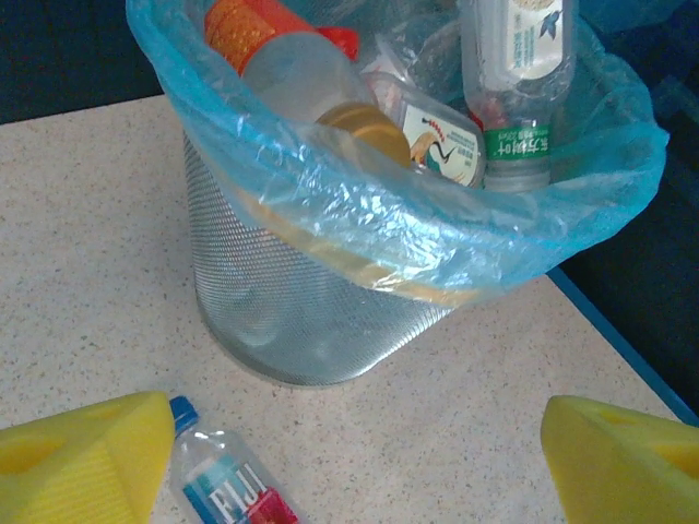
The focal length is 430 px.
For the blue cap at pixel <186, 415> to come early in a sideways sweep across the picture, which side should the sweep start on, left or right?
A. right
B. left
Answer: B
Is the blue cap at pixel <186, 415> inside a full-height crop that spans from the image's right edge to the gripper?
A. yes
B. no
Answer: B
